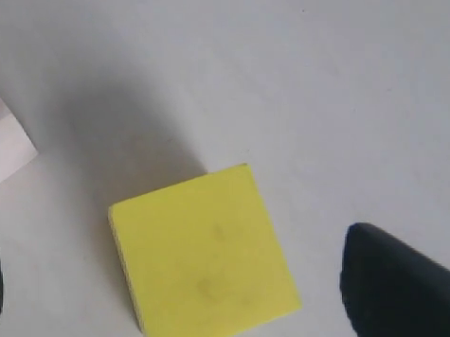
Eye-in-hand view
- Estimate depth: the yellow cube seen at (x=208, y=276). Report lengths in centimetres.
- ~17.9 cm
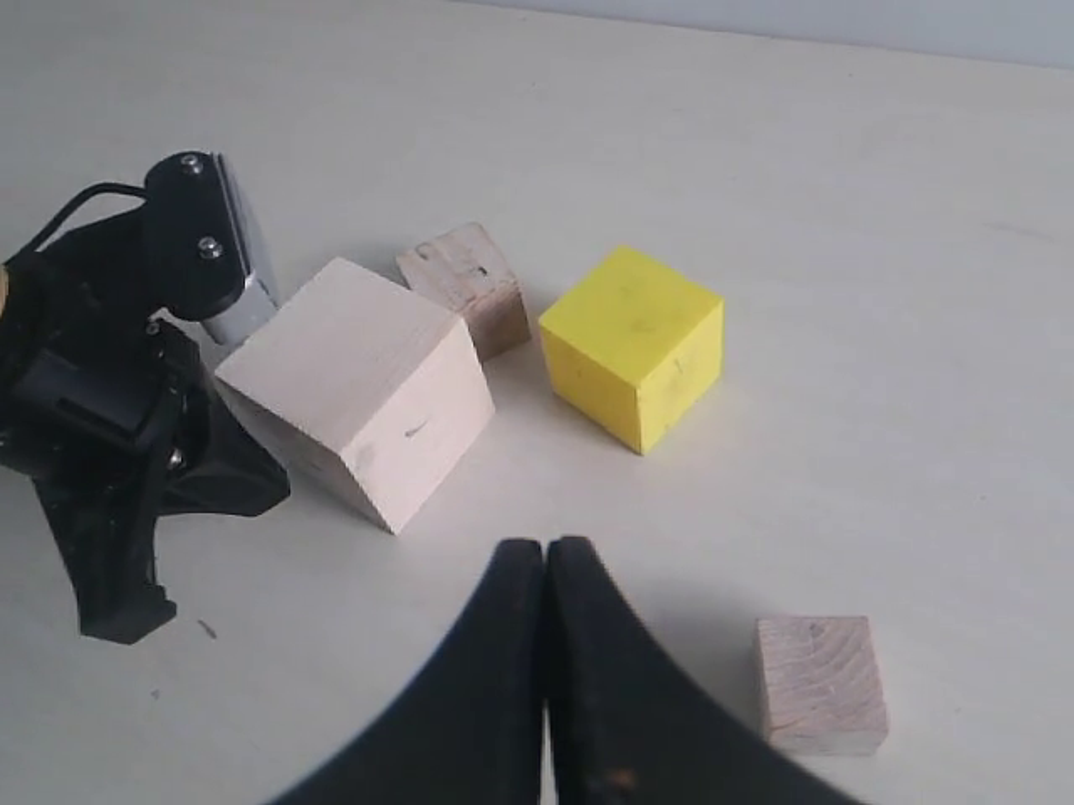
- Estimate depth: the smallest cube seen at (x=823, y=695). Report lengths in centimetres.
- ~28.4 cm
